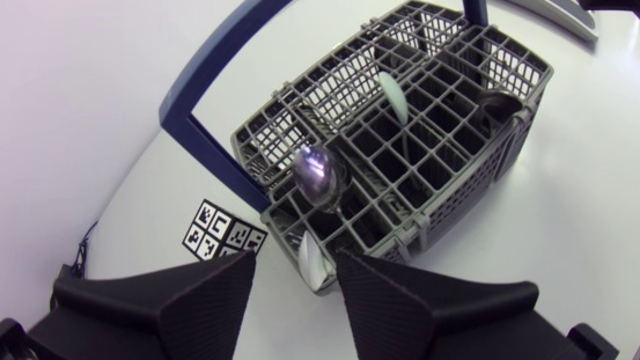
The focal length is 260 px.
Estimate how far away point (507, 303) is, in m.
0.033
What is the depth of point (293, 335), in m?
0.237
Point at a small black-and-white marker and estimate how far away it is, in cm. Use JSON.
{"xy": [222, 229], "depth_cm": 25.5}
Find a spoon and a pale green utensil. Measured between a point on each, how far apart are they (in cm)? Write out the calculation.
Spoon: at (313, 264), depth ≈ 13.2 cm
Pale green utensil: at (392, 93), depth ≈ 12.7 cm
Difference across the image ≈ 10.0 cm
Depth difference = 13.2 - 12.7 = 0.5 cm
Distance = √(difference across the image² + depth difference²) = √(10.0² + 0.5²) = 10.0 cm
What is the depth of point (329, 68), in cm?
19.8
